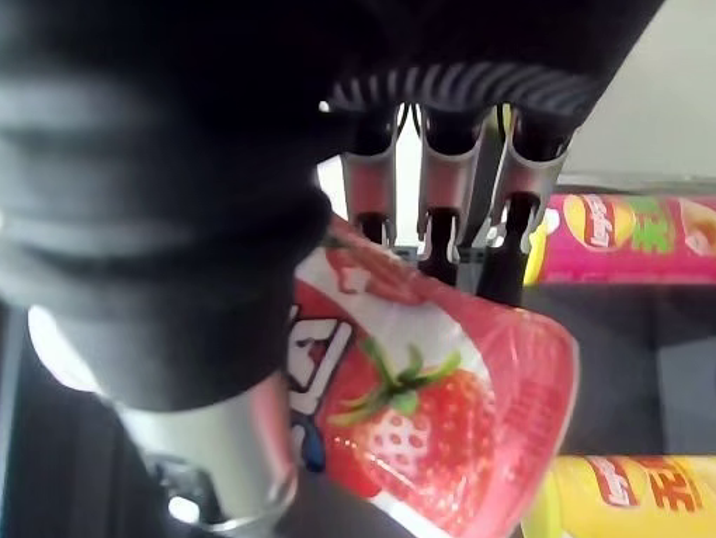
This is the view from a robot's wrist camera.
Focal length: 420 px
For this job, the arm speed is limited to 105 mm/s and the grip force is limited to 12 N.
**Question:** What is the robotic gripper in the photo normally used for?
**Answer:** Grasping and holding objects

**Question:** Which is nearest the camera out of the red strawberry cup located at (435, 420) and the spot at pixel (4, 62)?
**Answer:** spot at pixel (4, 62)

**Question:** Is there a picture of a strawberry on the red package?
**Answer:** Yes, the red package shows a picture of a strawberry.

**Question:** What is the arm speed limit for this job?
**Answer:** The arm speed limit for this job is 105 mm/s.

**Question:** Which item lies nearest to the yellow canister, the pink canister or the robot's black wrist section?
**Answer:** The pink canister lies on the same dark surface as the yellow canister, on the right side of the view.

